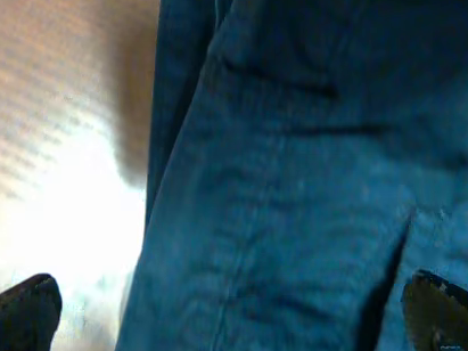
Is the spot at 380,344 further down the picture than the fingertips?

yes

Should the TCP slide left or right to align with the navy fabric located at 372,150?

right

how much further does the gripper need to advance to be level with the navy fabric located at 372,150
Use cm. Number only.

8.5

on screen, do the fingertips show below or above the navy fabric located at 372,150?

below

